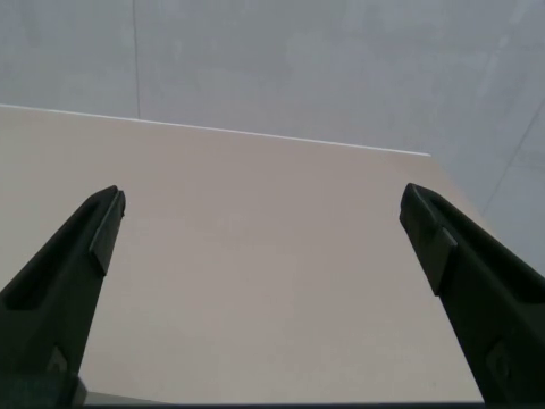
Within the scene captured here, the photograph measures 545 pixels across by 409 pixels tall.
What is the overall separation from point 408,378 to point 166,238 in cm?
29.9

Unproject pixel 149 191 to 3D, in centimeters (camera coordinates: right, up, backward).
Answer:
(-17.8, 1.9, -52.1)

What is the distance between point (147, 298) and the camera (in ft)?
1.242

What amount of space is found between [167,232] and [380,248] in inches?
10.79

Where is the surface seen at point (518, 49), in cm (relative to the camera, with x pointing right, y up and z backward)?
(42.8, 27.2, -69.0)

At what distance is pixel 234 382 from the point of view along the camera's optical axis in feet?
1.066

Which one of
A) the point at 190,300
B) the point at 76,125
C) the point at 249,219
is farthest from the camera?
the point at 76,125

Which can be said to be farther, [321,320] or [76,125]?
[76,125]

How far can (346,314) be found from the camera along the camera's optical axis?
402mm

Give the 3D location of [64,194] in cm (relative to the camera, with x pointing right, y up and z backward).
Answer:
(-28.8, 1.3, -48.8)

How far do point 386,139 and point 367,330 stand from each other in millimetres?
488

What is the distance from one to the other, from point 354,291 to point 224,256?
0.507 ft

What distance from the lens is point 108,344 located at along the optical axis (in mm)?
333

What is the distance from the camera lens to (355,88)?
727 mm

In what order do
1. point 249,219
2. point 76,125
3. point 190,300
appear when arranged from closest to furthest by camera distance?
point 190,300 < point 249,219 < point 76,125

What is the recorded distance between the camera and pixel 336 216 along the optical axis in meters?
0.536

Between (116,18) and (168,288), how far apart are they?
53.5cm

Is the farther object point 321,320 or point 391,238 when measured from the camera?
point 391,238

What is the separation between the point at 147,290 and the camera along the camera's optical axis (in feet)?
1.268

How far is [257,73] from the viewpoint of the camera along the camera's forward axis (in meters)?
0.711

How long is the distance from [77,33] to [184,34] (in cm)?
20.7

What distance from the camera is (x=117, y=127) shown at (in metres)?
0.658
